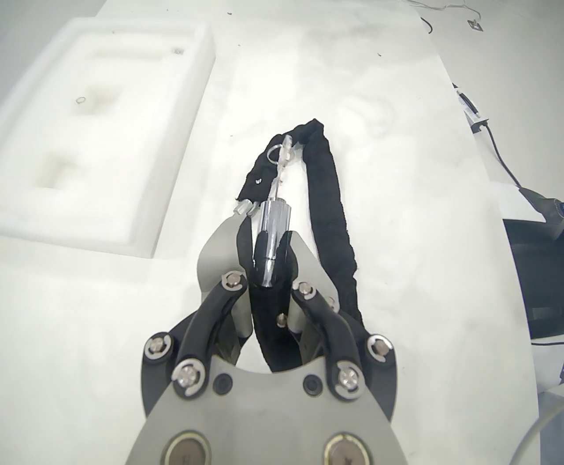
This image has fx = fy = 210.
For pixel (239,147) and pixel (139,410), which is farther from the camera?

pixel (239,147)

Depth to pixel (102,230), please. (in inches) A rough figure will do.

6

Which is closer to the camera if you compare pixel (397,239) and pixel (324,281)?

pixel (324,281)

the depth at pixel (217,147)? (in inches) A rough figure will do.

10

Depth of pixel (316,191) from the viewer? (in inches) A rough figure will do.

9

what is distance between pixel (217,147) and pixel (397,239)
(in inches) A rough figure will do.

9

Now find how far pixel (239,147) is from pixel (139,410). (in inches) A rough figure will do.

11

